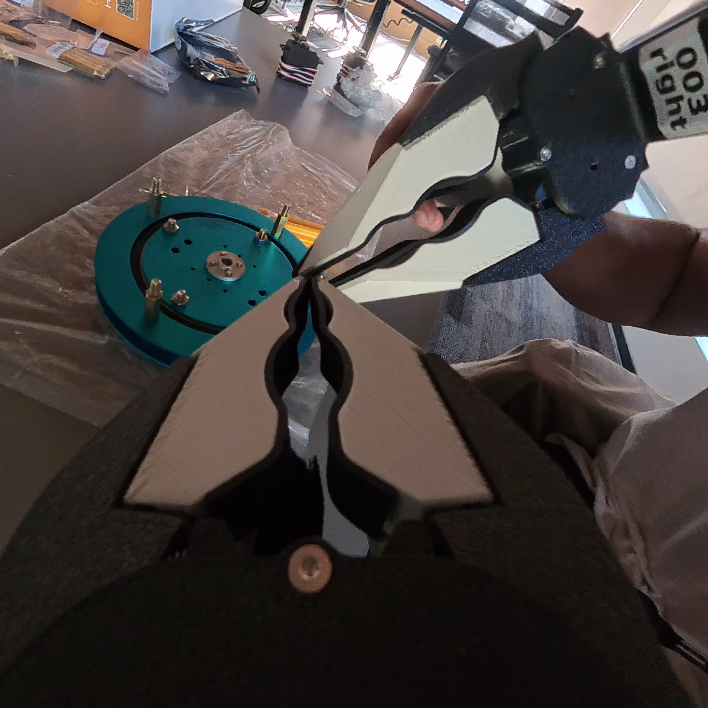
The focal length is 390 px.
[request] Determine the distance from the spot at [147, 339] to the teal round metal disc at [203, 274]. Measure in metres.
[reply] 0.048 metres
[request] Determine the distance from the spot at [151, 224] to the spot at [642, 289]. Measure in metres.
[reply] 0.393 metres
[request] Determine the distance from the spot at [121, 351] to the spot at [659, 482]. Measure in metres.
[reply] 0.424 metres
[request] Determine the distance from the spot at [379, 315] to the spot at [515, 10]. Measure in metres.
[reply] 2.117 metres
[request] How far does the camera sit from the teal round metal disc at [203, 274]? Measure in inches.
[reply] 7.4 inches
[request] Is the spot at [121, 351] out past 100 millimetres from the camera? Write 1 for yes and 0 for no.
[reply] 1
